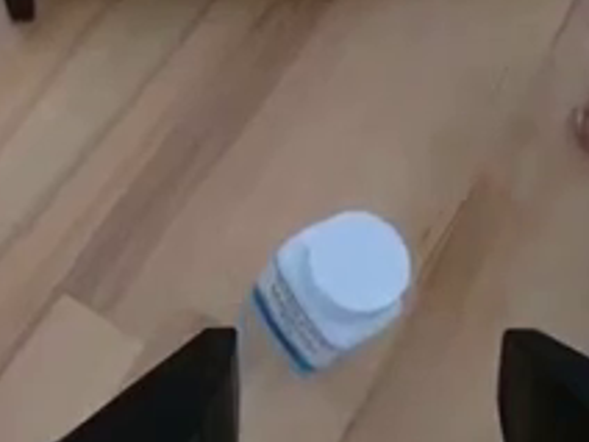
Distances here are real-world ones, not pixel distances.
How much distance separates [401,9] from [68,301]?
0.759 feet

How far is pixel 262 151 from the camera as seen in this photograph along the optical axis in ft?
1.404

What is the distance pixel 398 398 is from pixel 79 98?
20.0 centimetres

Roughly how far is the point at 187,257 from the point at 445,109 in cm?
15.7

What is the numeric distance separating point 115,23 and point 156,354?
0.161 metres

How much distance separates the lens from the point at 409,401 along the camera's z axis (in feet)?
1.328

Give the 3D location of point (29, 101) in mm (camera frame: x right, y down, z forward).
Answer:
(-120, -54, 407)

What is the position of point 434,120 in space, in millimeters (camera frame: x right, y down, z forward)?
(71, -51, 459)

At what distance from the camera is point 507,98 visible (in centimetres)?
47.4

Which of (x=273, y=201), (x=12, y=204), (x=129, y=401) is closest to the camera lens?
(x=129, y=401)

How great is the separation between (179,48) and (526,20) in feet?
0.639

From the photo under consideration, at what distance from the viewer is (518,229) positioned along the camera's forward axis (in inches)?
17.66

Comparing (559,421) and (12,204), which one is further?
(12,204)

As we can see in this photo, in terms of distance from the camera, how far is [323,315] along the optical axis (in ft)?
1.095

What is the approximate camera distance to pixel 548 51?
1.612ft

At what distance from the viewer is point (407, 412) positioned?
403 millimetres

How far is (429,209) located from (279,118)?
0.281ft

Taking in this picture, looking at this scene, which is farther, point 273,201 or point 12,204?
point 273,201

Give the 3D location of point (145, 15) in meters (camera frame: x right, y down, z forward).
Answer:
(-0.072, -0.100, 0.438)

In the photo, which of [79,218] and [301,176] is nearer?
[79,218]

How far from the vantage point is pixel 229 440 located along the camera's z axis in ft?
0.319

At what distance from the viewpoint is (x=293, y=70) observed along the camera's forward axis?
1.468 feet

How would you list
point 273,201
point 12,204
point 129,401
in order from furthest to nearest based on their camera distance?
point 273,201
point 12,204
point 129,401
